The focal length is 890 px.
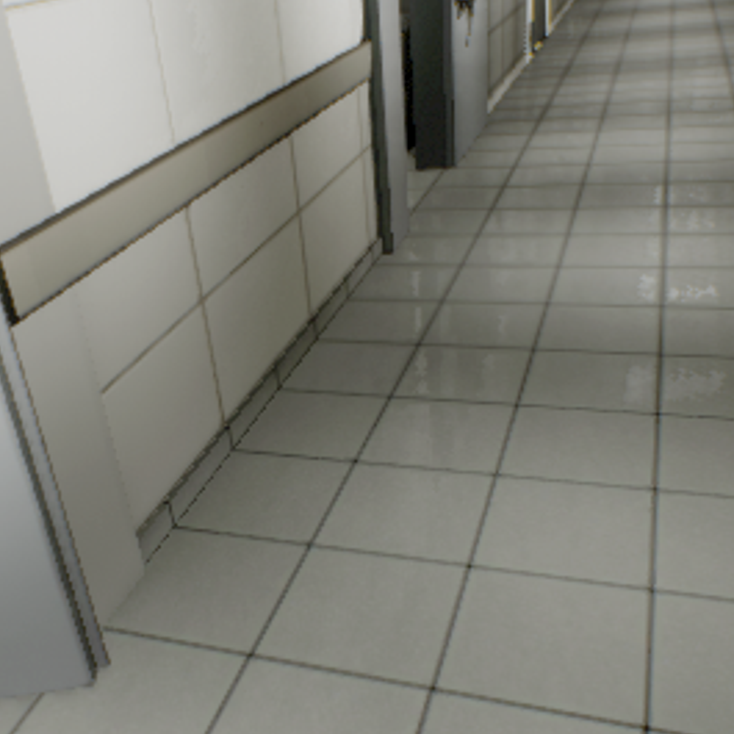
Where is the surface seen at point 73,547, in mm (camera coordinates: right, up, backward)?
(-733, -451, -2103)

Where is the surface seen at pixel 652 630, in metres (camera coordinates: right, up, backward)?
(0.73, -0.70, -2.36)

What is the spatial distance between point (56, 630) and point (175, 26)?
186cm

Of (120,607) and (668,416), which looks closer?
(120,607)

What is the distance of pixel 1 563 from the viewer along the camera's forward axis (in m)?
2.02

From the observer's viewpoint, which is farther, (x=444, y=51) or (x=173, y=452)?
(x=444, y=51)

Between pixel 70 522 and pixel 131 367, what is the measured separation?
0.54 meters

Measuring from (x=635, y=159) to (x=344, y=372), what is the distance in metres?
3.58

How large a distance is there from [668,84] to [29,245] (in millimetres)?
7824

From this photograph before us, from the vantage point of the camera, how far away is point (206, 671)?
2293 mm

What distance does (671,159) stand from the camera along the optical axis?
642 cm

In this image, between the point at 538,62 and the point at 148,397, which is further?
the point at 538,62

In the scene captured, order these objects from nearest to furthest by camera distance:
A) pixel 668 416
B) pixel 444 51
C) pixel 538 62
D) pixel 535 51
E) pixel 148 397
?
1. pixel 148 397
2. pixel 668 416
3. pixel 444 51
4. pixel 538 62
5. pixel 535 51

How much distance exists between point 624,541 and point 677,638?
41 centimetres

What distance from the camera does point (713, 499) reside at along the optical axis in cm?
286

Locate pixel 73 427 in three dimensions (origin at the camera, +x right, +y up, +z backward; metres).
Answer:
(-0.79, -0.17, -2.30)

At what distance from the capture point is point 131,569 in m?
2.61

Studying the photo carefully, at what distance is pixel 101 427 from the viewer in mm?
2425

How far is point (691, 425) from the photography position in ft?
10.7

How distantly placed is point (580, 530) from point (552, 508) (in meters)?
0.14

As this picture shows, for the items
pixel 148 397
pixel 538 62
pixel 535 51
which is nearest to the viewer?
pixel 148 397

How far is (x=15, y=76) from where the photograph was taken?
203cm

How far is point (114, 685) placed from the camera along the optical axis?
2.26m
